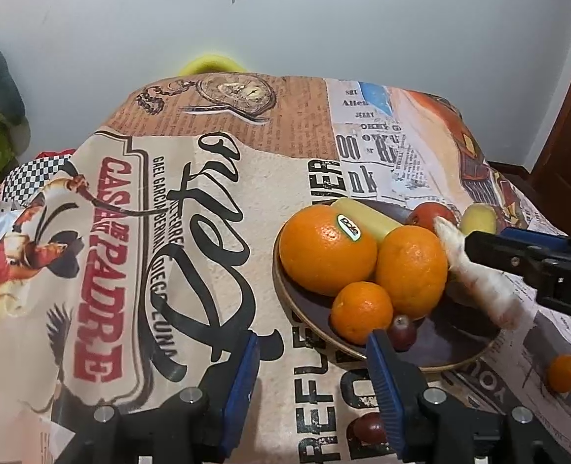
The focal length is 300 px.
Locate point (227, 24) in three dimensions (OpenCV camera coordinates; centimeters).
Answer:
(-23.9, -79.0, 94.5)

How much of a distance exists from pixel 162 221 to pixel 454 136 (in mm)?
444

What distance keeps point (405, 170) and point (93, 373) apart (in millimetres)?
406

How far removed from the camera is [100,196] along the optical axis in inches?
10.45

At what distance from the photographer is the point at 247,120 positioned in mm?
398

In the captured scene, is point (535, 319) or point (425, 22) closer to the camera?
point (535, 319)

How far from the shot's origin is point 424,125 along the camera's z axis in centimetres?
43.0

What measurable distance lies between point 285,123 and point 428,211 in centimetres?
25.3

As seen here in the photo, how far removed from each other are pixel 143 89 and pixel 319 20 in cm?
91.8

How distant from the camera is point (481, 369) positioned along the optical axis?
0.552ft

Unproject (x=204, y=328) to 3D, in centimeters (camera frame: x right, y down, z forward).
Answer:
(-5.4, 6.2, 18.6)

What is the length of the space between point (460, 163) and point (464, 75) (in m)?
1.273

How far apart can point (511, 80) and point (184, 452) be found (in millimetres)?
1984

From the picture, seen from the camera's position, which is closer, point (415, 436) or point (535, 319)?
point (415, 436)

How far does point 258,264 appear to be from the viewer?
23.7 centimetres

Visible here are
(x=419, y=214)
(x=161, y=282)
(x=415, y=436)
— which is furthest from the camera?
(x=419, y=214)

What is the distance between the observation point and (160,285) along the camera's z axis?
199mm

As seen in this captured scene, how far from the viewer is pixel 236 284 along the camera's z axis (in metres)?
0.218

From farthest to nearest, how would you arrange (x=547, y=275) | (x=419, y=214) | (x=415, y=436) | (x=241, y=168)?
(x=241, y=168) > (x=419, y=214) > (x=547, y=275) > (x=415, y=436)

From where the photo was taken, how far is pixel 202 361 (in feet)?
0.559

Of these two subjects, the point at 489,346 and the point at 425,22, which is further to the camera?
the point at 425,22

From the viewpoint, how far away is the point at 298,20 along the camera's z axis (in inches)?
38.54

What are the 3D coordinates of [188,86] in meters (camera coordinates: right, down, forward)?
(-0.149, -0.221, 0.406)
